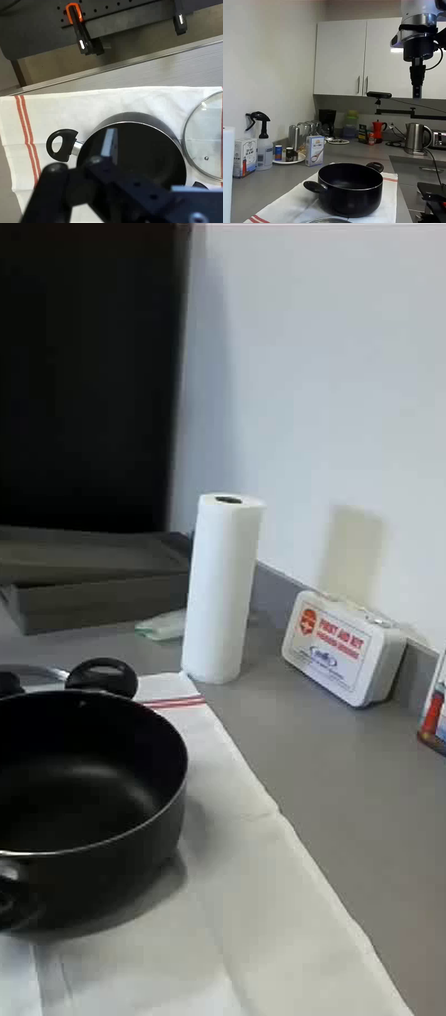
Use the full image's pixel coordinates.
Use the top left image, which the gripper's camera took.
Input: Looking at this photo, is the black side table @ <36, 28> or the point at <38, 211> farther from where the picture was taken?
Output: The black side table @ <36, 28>.
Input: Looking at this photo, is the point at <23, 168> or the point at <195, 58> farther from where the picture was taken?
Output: The point at <23, 168>.
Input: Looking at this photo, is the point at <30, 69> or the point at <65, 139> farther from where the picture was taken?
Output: The point at <30, 69>.
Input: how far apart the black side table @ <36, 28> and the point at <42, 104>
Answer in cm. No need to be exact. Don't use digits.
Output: Nineteen centimetres.
